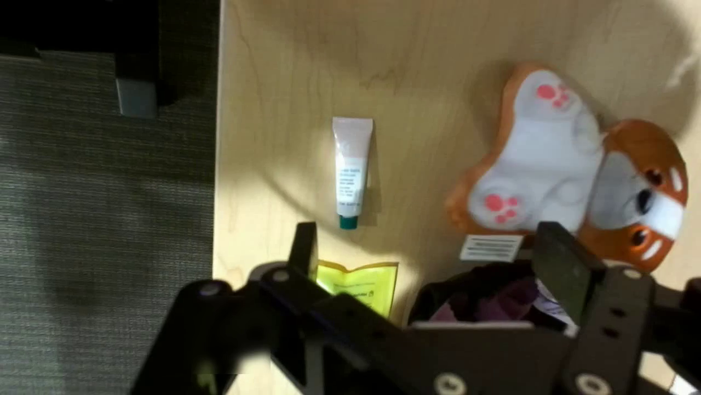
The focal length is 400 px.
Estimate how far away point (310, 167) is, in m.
0.251
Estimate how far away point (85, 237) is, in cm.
104.9
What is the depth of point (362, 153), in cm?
25.1
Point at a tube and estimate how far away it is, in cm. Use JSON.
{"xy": [351, 164], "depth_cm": 25.2}
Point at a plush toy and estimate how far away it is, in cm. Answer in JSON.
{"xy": [547, 159], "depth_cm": 20.7}
